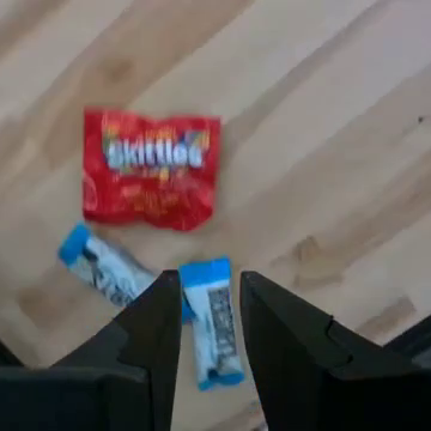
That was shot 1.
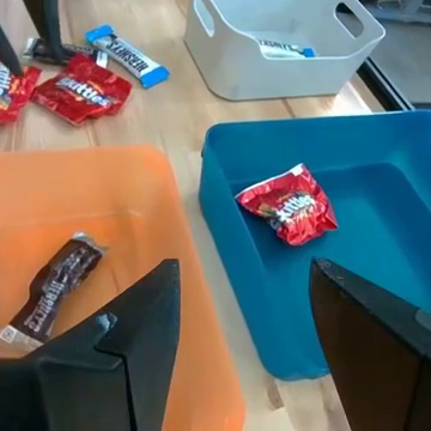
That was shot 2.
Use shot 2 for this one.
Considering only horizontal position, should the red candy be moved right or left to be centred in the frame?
left

